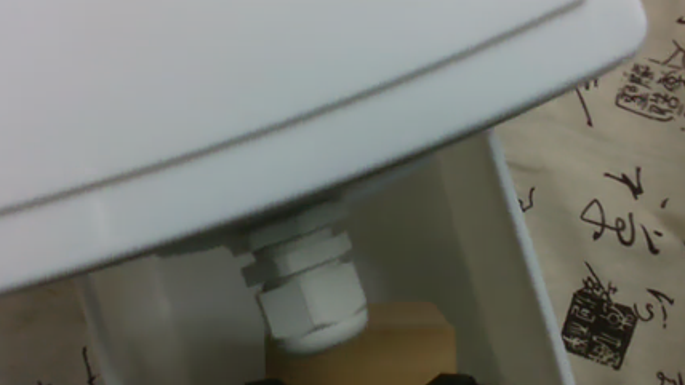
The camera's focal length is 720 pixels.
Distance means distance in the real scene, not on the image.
<question>Between pixel <215, 55> and pixel <293, 323>, how far is it?</question>
<answer>~6.8 cm</answer>
<question>Between pixel <132, 230> and pixel <194, 64>, how far is it?</question>
<answer>~3.5 cm</answer>
<question>Between pixel <546, 98> and pixel <482, 283>, how far is it?</question>
<answer>~20.1 cm</answer>
<question>What is the distance between the camera and pixel <194, 64>?</question>
<answer>~14.6 cm</answer>
